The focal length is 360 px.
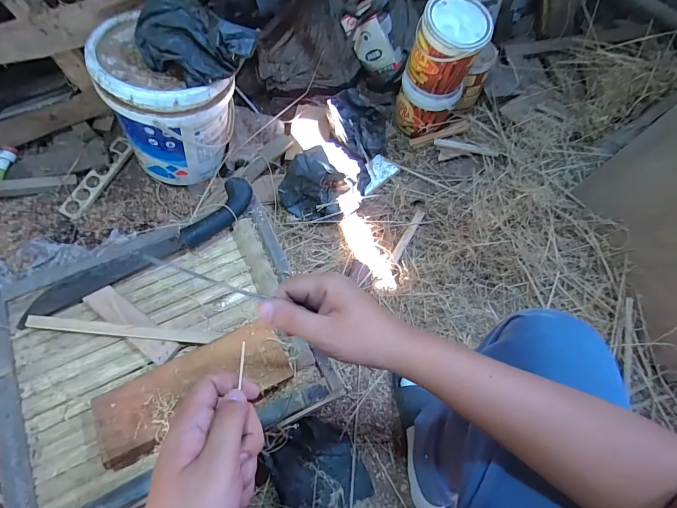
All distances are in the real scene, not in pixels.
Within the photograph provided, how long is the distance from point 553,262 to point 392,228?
0.42 m

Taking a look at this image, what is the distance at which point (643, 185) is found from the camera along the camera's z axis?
2.700 ft

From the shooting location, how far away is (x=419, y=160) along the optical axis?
3.682ft

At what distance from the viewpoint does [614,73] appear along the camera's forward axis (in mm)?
1087

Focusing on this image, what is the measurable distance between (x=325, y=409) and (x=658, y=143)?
0.94m

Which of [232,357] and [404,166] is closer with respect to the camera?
[232,357]

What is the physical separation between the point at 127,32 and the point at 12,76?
1.986 feet

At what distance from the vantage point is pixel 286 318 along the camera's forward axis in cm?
29.8

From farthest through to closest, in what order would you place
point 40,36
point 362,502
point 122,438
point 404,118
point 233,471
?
point 404,118, point 40,36, point 362,502, point 122,438, point 233,471

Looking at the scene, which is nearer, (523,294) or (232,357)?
(232,357)

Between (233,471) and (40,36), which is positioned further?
(40,36)

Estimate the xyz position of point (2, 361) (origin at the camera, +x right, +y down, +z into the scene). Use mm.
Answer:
(-433, 137, 460)

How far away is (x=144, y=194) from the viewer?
3.365ft

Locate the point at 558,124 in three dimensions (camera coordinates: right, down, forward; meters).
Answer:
(0.672, -0.396, 1.082)

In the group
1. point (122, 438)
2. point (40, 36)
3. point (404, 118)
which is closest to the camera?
point (122, 438)

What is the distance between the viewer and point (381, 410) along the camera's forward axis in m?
0.81

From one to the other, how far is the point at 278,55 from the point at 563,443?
4.170 ft

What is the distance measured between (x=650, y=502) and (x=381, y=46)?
1.24m

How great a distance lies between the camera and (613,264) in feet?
2.94

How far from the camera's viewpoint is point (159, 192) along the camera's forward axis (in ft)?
3.38

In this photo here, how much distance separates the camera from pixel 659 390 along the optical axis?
86.8 cm

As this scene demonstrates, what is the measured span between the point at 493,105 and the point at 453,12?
361mm

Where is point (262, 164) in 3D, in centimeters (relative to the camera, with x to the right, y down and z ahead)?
(-22.3, -26.6, 103.7)
